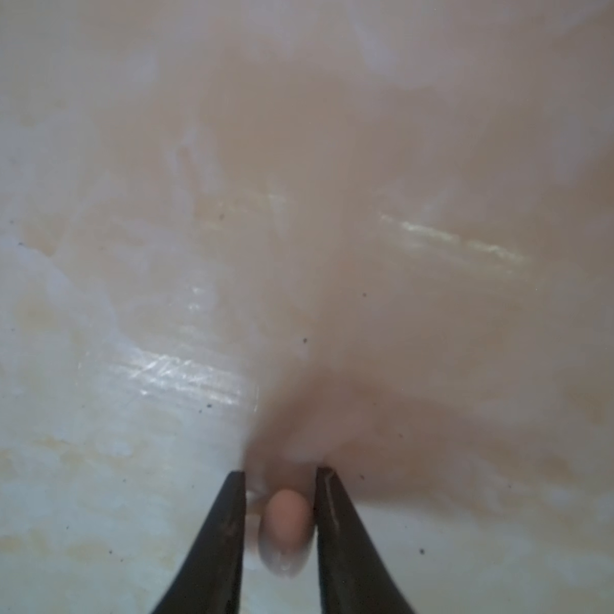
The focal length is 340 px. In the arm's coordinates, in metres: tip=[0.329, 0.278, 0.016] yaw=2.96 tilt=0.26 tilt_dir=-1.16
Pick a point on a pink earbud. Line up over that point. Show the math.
Pink earbud: pixel (284, 523)
Where the gripper would land: (278, 492)
Offset right in the picture ≈ 0.003 m
Offset up in the picture ≈ -0.004 m
Picture right, in the arm's axes = (cos(yaw), sin(yaw)) = (cos(2.96), sin(2.96)) = (-0.984, 0.181)
Picture up, in the arm's axes = (-sin(yaw), cos(yaw)) = (-0.181, -0.984)
Move = offset right · picture right + offset up · picture up = 0.003 · (-0.984, 0.181) + (-0.004) · (-0.181, -0.984) = (-0.002, 0.004) m
New position = tip + move = (0.329, 0.278) + (-0.002, 0.004) = (0.327, 0.282) m
Distance to move = √((-0.002)² + 0.004²) = 0.004 m
Already lined up (within 0.02 m)? 0.004 < 0.02, so yes
